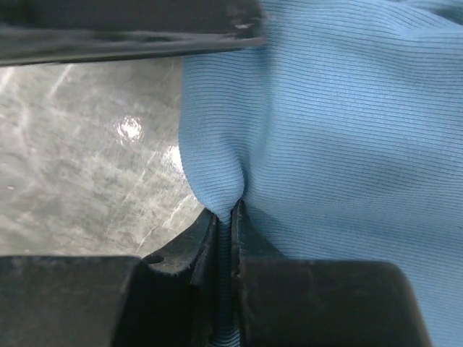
my fingertips and the cloth @ <330, 126>: how far apart?
Options: 6.6cm | 13.7cm | 3.1cm

6.6cm

